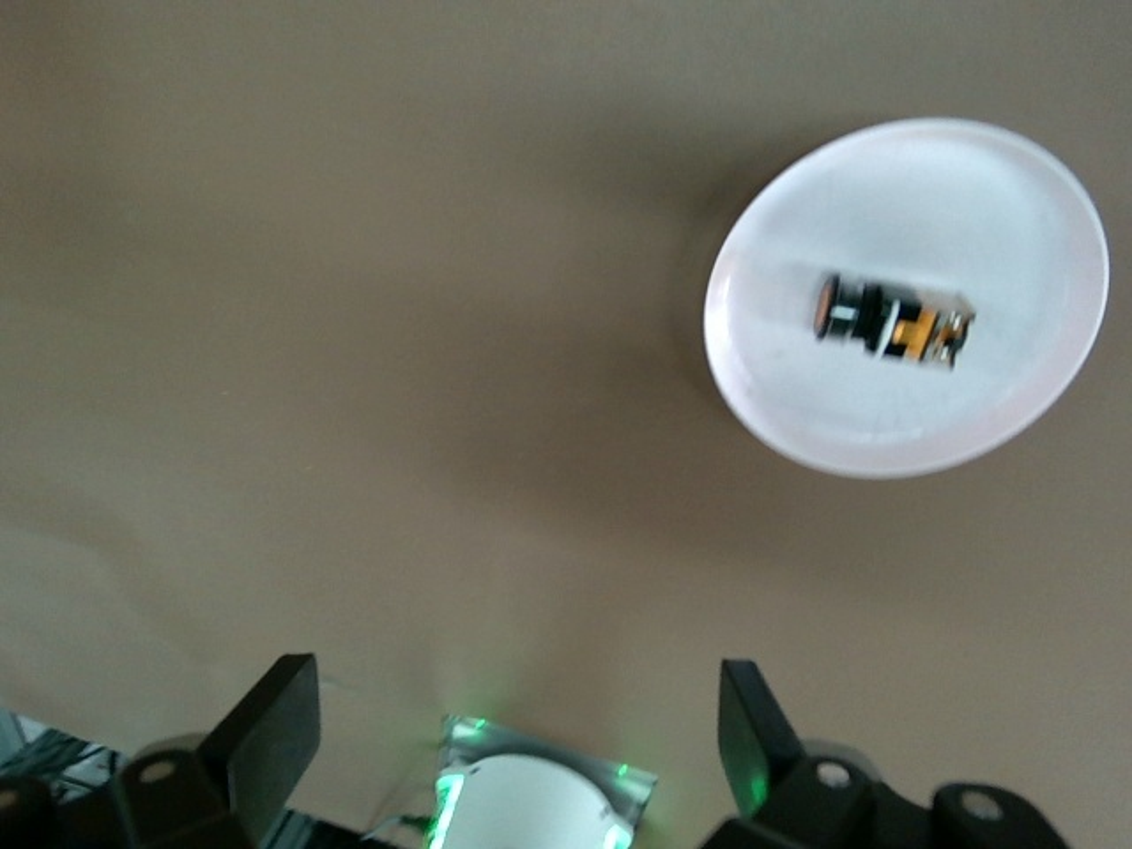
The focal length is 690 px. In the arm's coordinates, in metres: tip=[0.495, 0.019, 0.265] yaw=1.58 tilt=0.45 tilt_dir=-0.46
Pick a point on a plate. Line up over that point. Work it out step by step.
Plate: at (938, 204)
Going straight down, the gripper lands at: (643, 310)
Offset right in the picture ≈ 0.140 m
Offset up in the picture ≈ 0.066 m
Picture right, in the arm's axes = (cos(yaw), sin(yaw)) = (cos(1.58), sin(1.58)) = (-0.009, 1.000)
Picture up, in the arm's axes = (-sin(yaw), cos(yaw)) = (-1.000, -0.009)
Move = offset right * picture right + offset up * picture up = 0.140 * (-0.009, 1.000) + 0.066 * (-1.000, -0.009) = (-0.067, 0.139) m
New position = tip + move = (0.495, 0.019) + (-0.067, 0.139) = (0.428, 0.158) m
Distance to move = sqrt((-0.067)^2 + 0.139^2) = 0.154 m
Lined up already (within 0.02 m)? 0.154 >= 0.02, so no
